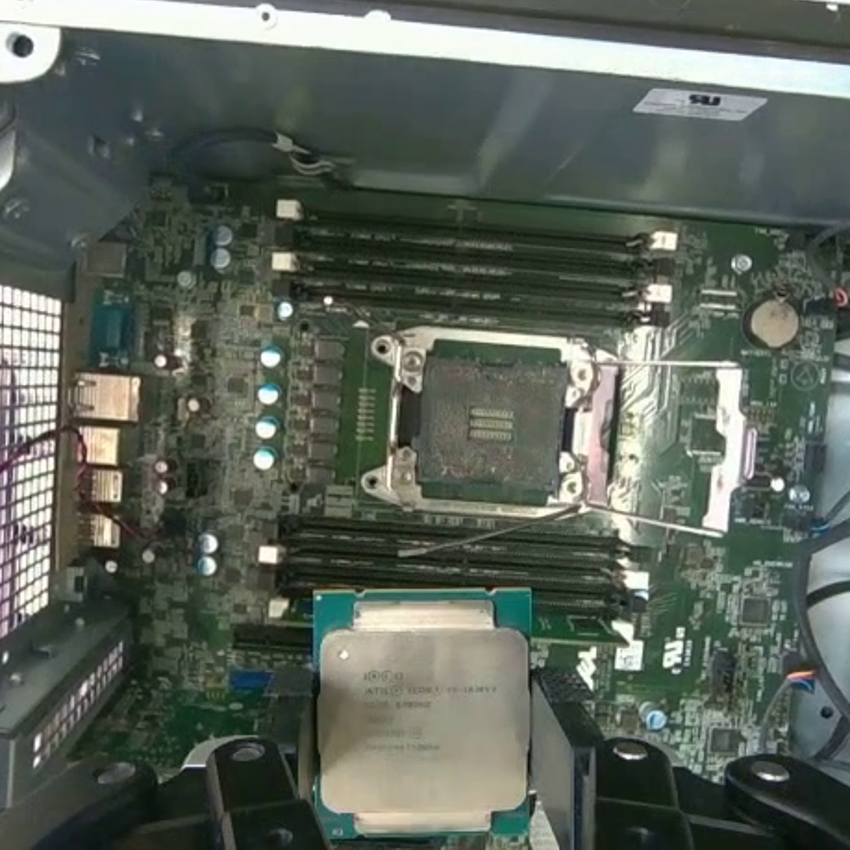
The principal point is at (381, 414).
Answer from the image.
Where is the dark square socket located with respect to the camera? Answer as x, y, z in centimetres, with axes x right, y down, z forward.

(4.6, 0.4, 30.5)

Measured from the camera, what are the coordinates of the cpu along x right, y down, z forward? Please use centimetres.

(0.8, 6.0, 14.4)

